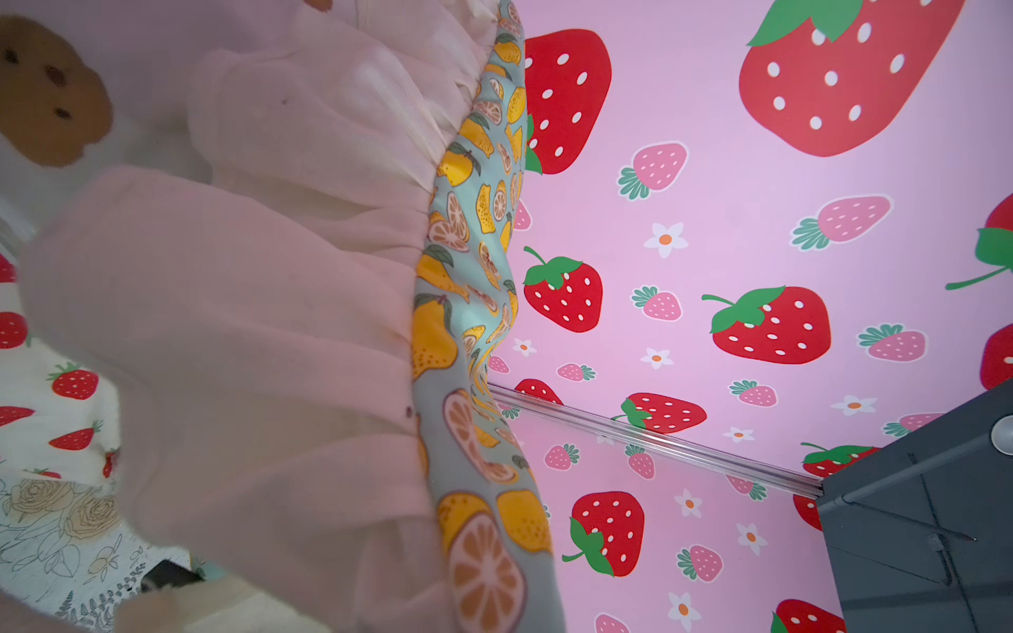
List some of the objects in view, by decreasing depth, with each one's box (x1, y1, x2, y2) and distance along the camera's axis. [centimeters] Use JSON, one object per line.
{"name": "citrus print fabric", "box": [511, 411, 846, 633], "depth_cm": 80.6}
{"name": "citrus print fabric", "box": [490, 0, 1013, 476], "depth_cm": 50.5}

